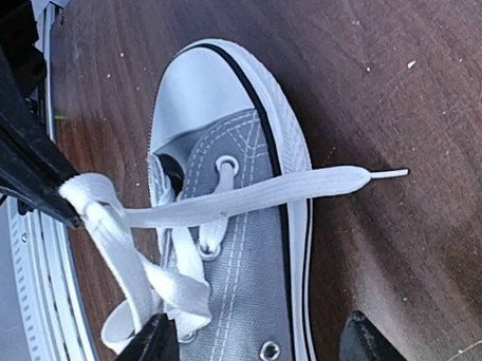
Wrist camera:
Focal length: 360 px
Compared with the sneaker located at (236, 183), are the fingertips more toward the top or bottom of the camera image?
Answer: bottom
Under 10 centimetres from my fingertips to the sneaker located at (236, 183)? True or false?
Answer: true
